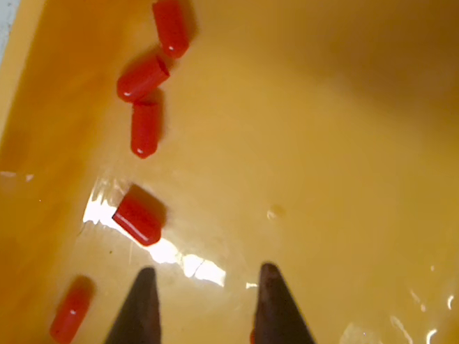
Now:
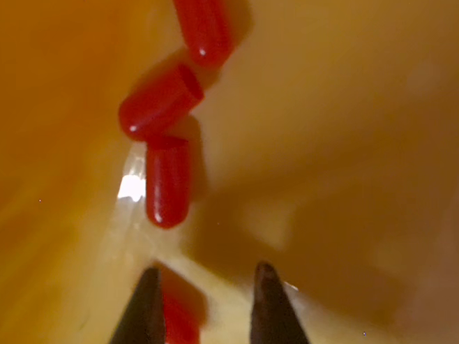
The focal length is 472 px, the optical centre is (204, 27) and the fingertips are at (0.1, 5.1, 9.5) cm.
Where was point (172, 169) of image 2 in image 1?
[147, 121]
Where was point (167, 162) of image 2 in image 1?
[144, 116]
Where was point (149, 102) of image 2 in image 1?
[137, 78]
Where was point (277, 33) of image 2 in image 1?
[213, 39]
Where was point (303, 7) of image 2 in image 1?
[228, 24]
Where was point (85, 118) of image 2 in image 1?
[94, 87]
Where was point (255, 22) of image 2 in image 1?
[200, 32]
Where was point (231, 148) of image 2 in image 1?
[182, 109]
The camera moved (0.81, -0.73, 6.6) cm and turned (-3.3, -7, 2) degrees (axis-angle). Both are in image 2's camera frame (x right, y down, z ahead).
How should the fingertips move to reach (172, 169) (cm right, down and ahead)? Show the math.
In image 1: (147, 121)
Lens distortion: small
Without the rotation = (147, 121) rotated by (3.3, 7, -2) degrees = (208, 93)
Disparity in y = 93 − 169 = -76 px
Pixels from centre = 93 − 27 = 66 px
Depth = (focal length × move down − pixels from centre × move ahead) ÷ disparity = (472 × (-0.73) − 66 × 6.6) ÷ (-76) = (-344.56 − 435.6) ÷ (-76) = -780.16 ÷ (-76) = 10.3 cm
Right of the camera ≈ -0.7 cm
Down from the camera ≈ 2.9 cm
Offset = (right, down, depth) − fingertips = (-0.7, 2.9, 10.3) − (0.1, 5.1, 9.5) = (-0.8, -2.2, 0.8) cm
Between the fingers? no
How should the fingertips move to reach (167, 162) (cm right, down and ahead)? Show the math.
In image 1: (144, 116)
Lens distortion: small
Without the rotation = (144, 116) rotated by (3.3, 7, -2) degrees = (205, 89)
Disparity in y = 89 − 162 = -73 px
Pixels from centre = 89 − 27 = 62 px
Depth = (focal length × move down − pixels from centre × move ahead) ÷ disparity = (472 × (-0.73) − 62 × 6.6) ÷ (-73) = (-344.56 − 409.2) ÷ (-73) = -753.76 ÷ (-73) = 10.3 cm
Right of the camera ≈ -0.8 cm
Down from the camera ≈ 2.7 cm
Offset = (right, down, depth) − fingertips = (-0.8, 2.7, 10.3) − (0.1, 5.1, 9.5) = (-0.9, -2.4, 0.8) cm
Between the fingers? no
